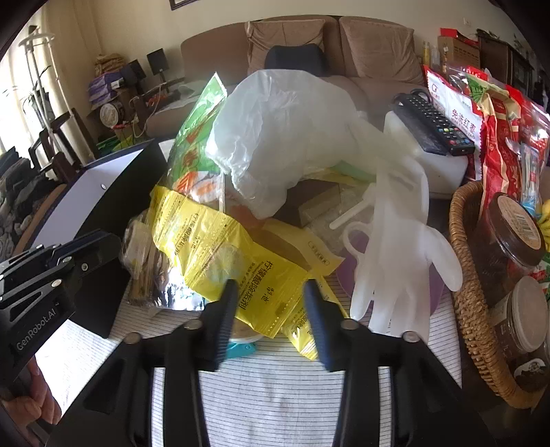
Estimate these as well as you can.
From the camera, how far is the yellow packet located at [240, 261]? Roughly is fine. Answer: About 6 inches
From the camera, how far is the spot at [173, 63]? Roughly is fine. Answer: About 48 inches
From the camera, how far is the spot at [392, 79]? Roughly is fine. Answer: About 38 inches
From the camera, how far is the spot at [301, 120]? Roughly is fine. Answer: About 7 inches
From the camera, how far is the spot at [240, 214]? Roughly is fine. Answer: About 7 inches
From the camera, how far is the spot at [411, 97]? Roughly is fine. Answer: About 10 inches
